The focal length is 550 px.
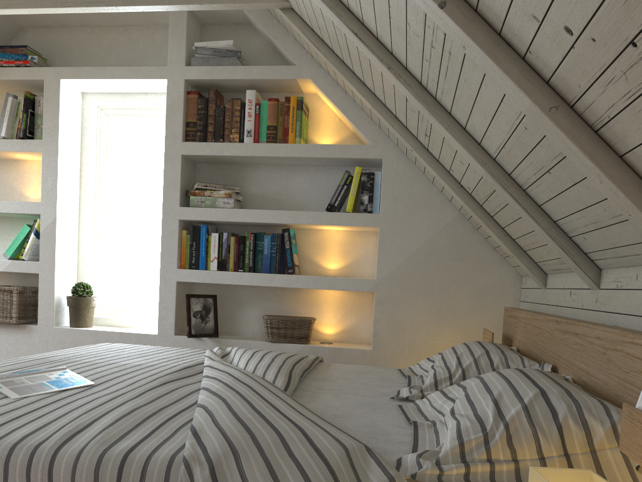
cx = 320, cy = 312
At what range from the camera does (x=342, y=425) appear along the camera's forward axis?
1.28 metres

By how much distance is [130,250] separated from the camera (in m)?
3.30

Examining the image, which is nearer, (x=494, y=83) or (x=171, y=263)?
(x=494, y=83)

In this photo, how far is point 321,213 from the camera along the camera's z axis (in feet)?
9.02

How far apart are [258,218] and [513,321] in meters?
1.34

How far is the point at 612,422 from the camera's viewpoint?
95 cm

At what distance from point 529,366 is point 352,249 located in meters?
1.49

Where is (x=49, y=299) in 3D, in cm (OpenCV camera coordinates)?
(-148, -7, 300)

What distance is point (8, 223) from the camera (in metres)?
3.24

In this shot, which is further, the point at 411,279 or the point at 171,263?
the point at 171,263

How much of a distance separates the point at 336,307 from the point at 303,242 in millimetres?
394

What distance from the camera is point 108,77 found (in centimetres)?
289

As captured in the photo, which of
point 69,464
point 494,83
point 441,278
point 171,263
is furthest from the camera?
point 171,263

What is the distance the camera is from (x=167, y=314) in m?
2.90

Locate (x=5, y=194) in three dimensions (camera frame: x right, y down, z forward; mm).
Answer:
(-1847, -690, 3233)

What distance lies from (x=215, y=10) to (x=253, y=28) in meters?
0.22

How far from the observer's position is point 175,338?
2899 millimetres

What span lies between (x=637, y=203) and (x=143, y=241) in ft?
9.29

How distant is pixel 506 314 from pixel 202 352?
4.27ft

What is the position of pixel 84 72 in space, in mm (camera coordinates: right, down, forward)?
(-1249, -1266, 2909)

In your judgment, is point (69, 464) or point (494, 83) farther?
point (494, 83)

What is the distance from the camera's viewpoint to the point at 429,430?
4.13 feet

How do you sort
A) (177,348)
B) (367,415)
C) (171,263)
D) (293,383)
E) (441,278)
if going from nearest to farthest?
(367,415)
(293,383)
(177,348)
(441,278)
(171,263)
